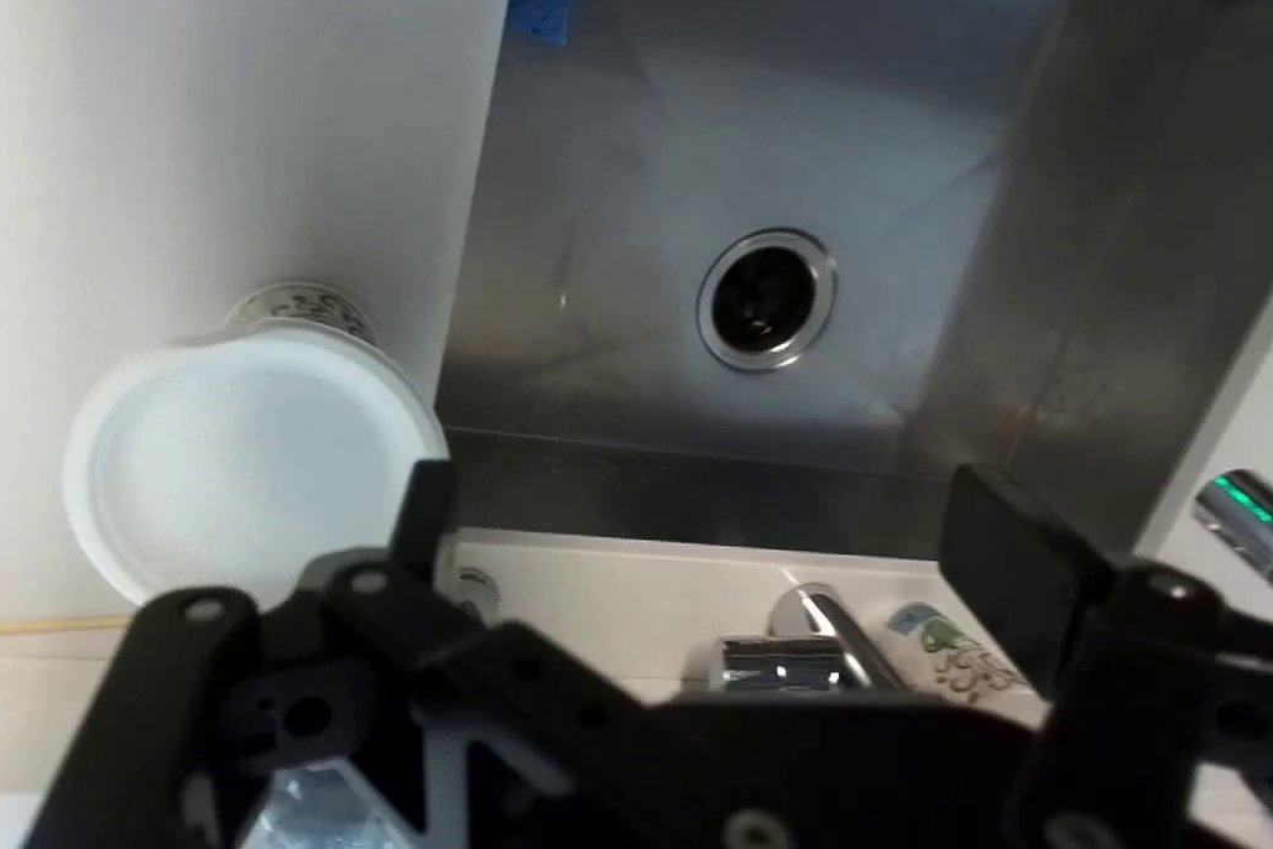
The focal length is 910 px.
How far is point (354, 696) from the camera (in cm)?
11.5
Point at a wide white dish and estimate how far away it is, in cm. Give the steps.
Location: (250, 453)
Opposite edges: (64, 510), (439, 431)
Span in pixels = sqrt((439 - 64)**2 + (510 - 431)**2) = 383 px
Physical span ~ 15.2 cm
Distance = focal length * physical span / span in pixels = 910 * 15.2 / 383 = 36.1 cm
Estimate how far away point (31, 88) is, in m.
0.406
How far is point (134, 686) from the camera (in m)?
0.095
